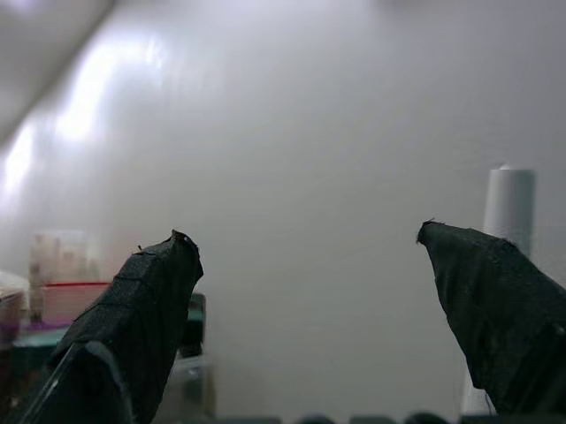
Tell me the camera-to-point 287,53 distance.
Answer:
That's 80.6 centimetres.
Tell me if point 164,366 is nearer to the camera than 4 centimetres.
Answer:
no
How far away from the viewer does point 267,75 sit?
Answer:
I'd say 83.4 centimetres.
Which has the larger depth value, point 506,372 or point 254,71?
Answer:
Point 254,71 lies farther out.
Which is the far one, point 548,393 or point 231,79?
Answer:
Point 231,79 sits farther back.
